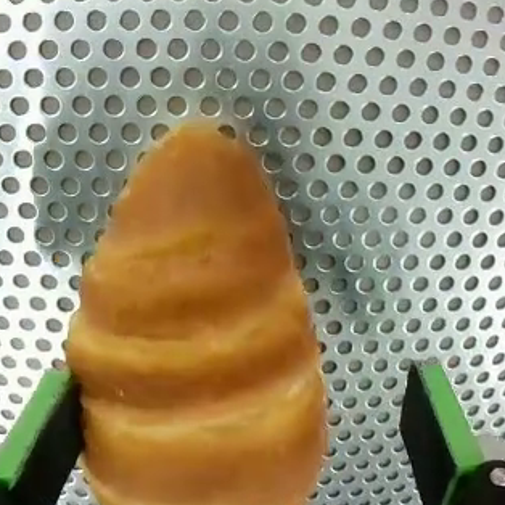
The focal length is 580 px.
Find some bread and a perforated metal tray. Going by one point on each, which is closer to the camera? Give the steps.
Bread: at (195, 346), depth ~ 11.9 cm
Perforated metal tray: at (481, 94), depth ~ 14.4 cm
Compare the depths: 11.9 < 14.4
Answer: bread
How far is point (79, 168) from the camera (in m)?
0.144
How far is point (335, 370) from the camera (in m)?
0.169
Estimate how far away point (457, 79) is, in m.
0.142
